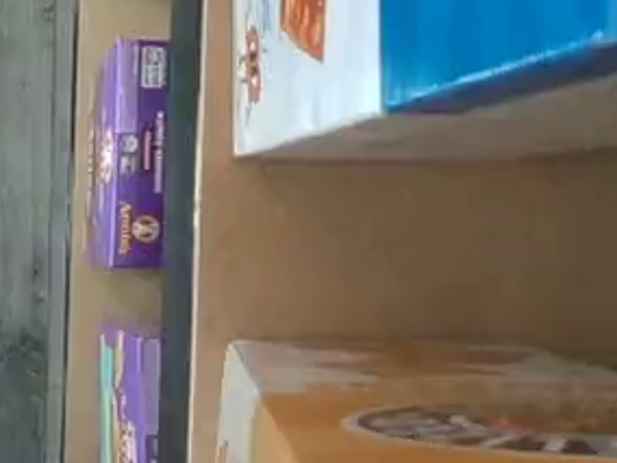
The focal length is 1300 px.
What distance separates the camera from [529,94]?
0.571 ft

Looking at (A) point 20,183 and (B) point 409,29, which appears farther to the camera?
(A) point 20,183

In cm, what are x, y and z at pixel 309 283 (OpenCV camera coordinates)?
(0.0, 1.3, 33.6)

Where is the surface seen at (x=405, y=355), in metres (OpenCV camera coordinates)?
(0.022, 0.028, 0.301)

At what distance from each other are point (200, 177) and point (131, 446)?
1.666 ft

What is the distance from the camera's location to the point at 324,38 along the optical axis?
237 millimetres

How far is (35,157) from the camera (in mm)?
1031

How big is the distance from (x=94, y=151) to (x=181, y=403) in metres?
0.56

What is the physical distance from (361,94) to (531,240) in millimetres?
147

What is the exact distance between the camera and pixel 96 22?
3.190 feet

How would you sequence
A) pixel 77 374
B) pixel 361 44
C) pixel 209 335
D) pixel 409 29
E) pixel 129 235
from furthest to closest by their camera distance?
pixel 77 374 → pixel 129 235 → pixel 209 335 → pixel 361 44 → pixel 409 29

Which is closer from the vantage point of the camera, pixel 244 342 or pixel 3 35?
pixel 244 342

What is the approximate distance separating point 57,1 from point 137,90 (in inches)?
11.60

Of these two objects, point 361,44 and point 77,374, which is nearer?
point 361,44

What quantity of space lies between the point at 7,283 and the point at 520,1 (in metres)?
0.92

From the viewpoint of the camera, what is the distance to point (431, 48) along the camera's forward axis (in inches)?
7.08

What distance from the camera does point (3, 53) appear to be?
102.6cm

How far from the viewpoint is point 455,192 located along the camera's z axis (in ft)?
1.13

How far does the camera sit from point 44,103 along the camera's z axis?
1033mm

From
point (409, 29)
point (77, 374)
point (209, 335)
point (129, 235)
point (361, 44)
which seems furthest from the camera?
point (77, 374)

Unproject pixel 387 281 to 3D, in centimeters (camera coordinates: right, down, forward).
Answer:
(2.0, 1.3, 34.1)

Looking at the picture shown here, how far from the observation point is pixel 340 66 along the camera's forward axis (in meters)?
0.23

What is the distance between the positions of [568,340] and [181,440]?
10.7cm
